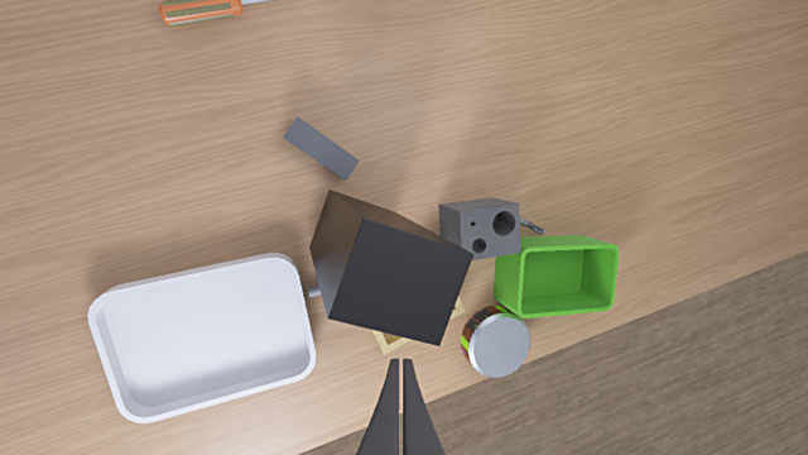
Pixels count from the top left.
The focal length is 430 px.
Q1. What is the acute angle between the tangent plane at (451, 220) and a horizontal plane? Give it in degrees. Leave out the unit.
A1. 90

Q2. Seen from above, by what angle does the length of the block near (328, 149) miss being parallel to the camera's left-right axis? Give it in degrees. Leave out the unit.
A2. 36

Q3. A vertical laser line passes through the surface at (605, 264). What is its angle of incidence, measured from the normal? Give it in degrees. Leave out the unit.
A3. 90

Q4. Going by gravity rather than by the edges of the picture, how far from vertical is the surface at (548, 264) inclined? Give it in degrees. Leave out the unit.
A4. 90

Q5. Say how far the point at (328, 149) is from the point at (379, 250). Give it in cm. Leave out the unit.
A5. 20.3

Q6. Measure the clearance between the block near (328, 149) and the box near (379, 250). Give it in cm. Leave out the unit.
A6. 1.5

